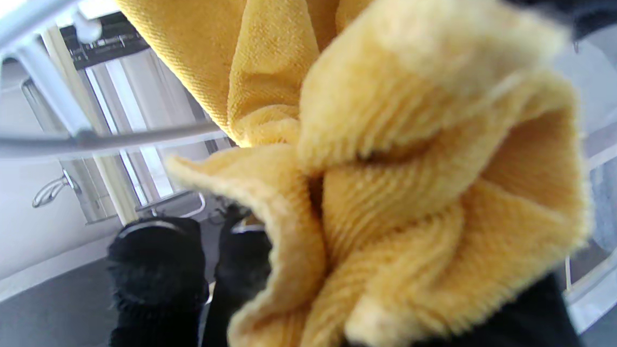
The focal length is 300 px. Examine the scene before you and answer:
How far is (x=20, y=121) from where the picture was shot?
0.426 meters

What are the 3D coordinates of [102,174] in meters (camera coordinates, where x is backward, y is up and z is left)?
(-0.282, -0.001, 0.199)

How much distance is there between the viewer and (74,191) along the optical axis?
46.2 cm

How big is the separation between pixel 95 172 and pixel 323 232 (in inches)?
21.20

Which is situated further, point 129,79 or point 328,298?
point 129,79

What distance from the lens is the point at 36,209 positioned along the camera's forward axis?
0.440 m

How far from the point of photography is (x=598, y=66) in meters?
0.782

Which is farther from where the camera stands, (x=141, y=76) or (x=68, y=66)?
(x=141, y=76)

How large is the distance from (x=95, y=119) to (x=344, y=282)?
0.550m

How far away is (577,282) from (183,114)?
112.7cm

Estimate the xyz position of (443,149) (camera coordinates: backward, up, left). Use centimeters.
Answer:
(-5.0, 0.4, -2.2)

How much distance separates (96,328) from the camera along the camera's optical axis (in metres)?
0.471

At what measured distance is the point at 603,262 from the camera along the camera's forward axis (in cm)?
89.1

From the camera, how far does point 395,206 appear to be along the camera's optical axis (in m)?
0.052

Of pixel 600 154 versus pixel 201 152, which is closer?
pixel 201 152

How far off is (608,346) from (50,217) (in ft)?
9.286

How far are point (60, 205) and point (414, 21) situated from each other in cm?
58.2

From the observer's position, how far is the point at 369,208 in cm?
5.3

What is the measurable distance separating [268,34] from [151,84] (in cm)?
46.2

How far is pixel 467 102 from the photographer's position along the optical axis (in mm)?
45

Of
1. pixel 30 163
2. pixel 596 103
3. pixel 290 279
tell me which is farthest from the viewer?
pixel 596 103

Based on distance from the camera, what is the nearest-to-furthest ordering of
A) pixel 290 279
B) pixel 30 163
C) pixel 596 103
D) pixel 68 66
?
1. pixel 290 279
2. pixel 68 66
3. pixel 30 163
4. pixel 596 103

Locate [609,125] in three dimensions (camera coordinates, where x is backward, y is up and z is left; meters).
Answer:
(-0.837, 0.137, -0.852)
